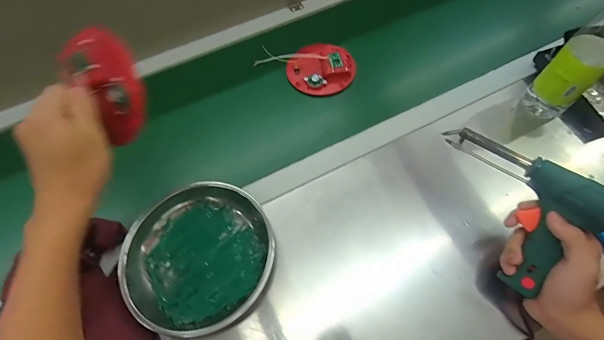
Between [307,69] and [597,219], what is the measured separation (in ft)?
1.491

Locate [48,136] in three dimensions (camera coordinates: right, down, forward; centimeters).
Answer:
(-23.4, -3.1, 29.9)

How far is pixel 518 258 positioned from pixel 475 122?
1.081ft

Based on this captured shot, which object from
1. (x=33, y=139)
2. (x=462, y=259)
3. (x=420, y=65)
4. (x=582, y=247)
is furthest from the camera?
(x=420, y=65)

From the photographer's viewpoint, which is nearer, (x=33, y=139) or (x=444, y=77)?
(x=33, y=139)

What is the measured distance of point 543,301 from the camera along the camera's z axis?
0.354 m

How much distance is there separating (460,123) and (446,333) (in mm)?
390

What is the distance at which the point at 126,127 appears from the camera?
0.344 metres

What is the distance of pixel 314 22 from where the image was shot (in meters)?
0.925

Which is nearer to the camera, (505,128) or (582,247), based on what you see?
(582,247)

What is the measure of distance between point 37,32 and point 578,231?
57.03 inches

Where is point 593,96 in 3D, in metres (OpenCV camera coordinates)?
(0.466, -0.117, 0.516)

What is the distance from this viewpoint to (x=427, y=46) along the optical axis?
2.890 ft

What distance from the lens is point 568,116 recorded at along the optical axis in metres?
0.515

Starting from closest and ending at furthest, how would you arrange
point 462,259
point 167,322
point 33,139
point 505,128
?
point 33,139 < point 167,322 < point 462,259 < point 505,128

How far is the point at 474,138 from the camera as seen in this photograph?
1.314ft

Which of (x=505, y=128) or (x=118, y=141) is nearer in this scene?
(x=118, y=141)

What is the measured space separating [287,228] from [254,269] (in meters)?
0.077

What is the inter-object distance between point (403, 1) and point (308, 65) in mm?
413

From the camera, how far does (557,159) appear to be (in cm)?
49.9

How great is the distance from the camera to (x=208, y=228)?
450mm

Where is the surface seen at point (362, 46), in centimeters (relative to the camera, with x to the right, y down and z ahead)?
(17.7, -35.8, 93.8)

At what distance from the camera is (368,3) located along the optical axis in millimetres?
856
